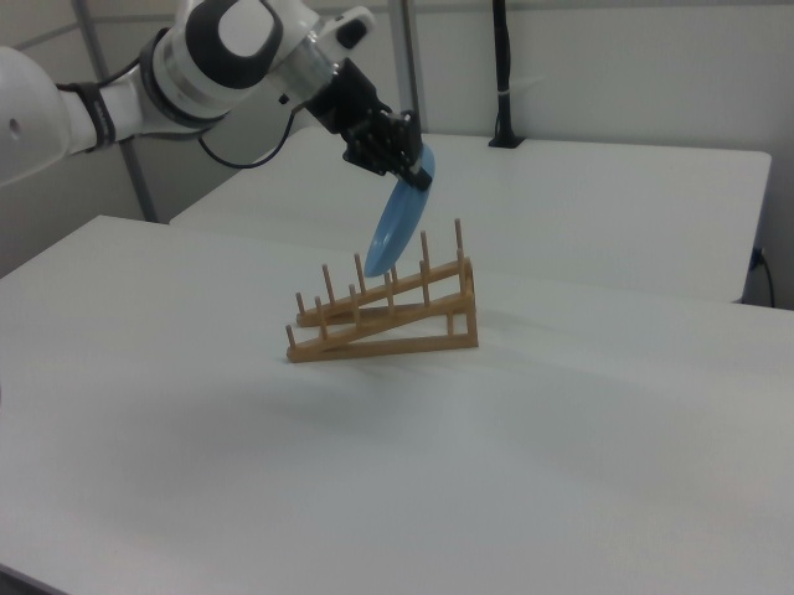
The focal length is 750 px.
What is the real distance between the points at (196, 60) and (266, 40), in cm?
7.4
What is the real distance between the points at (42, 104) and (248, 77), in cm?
21.0
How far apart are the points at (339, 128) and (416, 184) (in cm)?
12.6
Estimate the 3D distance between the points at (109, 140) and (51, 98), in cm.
15.4
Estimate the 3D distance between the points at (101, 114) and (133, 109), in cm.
4.0
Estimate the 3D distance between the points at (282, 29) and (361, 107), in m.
0.12
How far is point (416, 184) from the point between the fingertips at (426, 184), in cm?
1.3
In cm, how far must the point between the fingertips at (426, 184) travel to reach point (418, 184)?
1.6
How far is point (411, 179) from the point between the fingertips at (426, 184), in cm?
2.1
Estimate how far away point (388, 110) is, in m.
0.87
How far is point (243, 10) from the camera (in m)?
0.74
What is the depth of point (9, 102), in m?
0.58
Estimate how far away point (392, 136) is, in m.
0.88
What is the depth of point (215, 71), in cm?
73.0
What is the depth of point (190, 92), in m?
0.76
